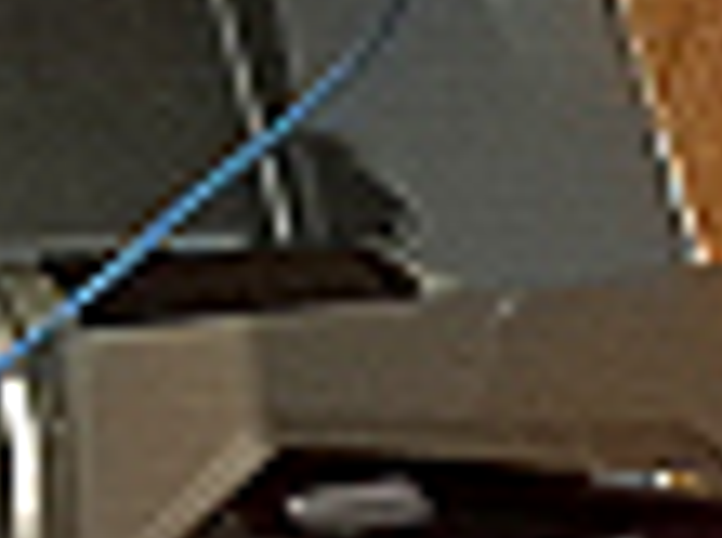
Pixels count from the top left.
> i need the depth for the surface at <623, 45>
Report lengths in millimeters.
683 mm
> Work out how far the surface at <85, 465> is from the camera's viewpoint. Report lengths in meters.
0.34 m
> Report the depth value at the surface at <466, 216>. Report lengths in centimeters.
59 cm
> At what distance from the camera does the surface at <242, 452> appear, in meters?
0.31 m
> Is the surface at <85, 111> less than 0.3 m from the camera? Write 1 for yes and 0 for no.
0
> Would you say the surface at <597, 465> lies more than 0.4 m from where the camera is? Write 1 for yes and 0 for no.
0
